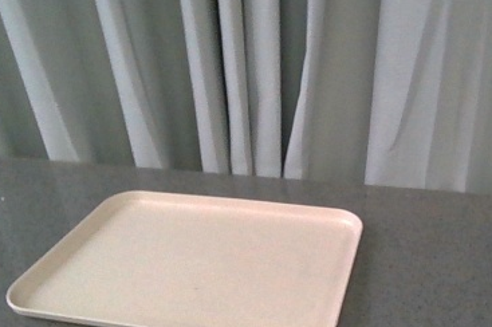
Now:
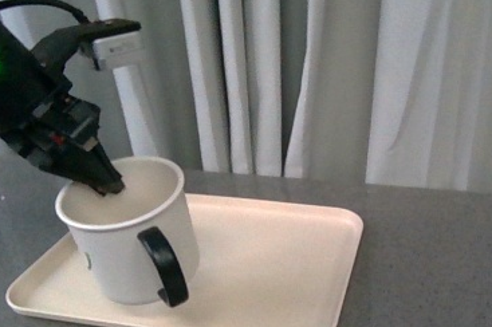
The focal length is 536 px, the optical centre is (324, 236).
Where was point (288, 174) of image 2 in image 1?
[288, 175]
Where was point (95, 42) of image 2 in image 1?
moved
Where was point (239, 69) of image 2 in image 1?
[238, 70]
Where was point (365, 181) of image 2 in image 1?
[364, 182]
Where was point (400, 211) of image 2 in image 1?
[399, 211]
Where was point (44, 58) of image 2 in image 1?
moved
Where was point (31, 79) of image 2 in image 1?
moved
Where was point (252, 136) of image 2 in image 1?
[252, 136]
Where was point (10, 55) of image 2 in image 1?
moved
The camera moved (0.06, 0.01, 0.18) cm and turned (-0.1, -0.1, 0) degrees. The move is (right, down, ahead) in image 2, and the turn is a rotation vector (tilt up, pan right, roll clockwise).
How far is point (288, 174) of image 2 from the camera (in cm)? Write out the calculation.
In image 1: (288, 175)
Lens distortion: small
Corrected for the turn = (288, 175) rotated by (0.1, 0.1, 0) degrees = (289, 174)
Disparity in x = 289 − 288 = 1 px, too small to triangulate
Estimated depth ≈ 70.7 cm
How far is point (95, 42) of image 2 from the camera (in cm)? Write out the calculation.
In image 1: it moved, so can't triangulate
Estimated depth ≈ 37.6 cm
